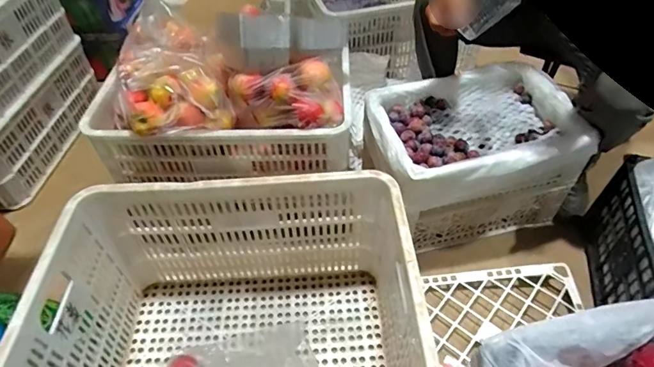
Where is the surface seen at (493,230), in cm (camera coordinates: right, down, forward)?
(44.9, 12.7, 113.7)

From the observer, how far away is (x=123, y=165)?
1.00m

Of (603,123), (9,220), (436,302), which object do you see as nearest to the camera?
(603,123)

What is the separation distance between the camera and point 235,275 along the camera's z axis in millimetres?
1039

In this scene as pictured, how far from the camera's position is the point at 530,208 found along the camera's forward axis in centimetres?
110.6

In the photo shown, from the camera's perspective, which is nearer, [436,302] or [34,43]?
[436,302]

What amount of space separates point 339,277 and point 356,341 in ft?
0.53

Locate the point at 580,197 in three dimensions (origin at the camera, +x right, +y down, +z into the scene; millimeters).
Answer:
(704, 40, 1170)

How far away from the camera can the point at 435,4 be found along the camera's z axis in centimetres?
89.9

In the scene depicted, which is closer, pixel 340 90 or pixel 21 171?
pixel 340 90

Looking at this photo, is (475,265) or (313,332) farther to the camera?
(475,265)

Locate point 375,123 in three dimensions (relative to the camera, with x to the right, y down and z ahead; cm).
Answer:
(11.5, -14.4, 100.1)

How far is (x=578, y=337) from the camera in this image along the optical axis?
1.444ft

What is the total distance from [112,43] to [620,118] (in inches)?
59.88

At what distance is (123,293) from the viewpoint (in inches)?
36.85

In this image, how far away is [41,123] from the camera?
126.8 centimetres

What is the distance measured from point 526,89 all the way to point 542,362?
0.85 m

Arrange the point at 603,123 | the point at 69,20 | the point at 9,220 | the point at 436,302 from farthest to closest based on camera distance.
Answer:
the point at 69,20 > the point at 9,220 > the point at 436,302 > the point at 603,123

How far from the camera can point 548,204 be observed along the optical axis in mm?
1103

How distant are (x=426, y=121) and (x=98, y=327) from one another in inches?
33.34

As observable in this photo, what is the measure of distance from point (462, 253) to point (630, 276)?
36.5 cm

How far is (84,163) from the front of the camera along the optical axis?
1.41 m

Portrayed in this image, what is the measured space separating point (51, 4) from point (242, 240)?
1009 millimetres
